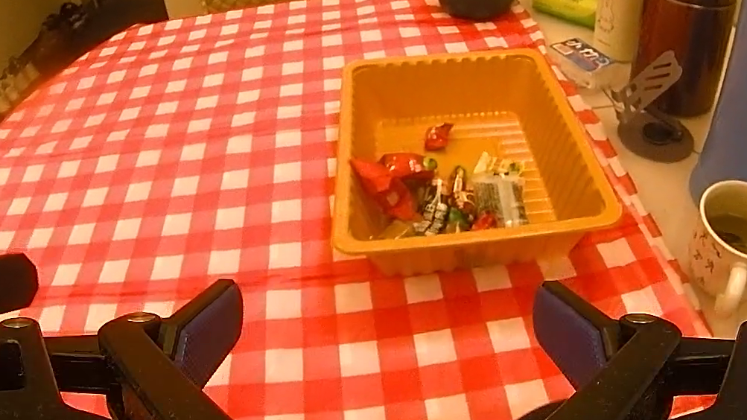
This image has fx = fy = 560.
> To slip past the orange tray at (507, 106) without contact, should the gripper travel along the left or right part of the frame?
left
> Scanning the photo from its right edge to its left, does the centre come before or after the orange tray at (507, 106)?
after
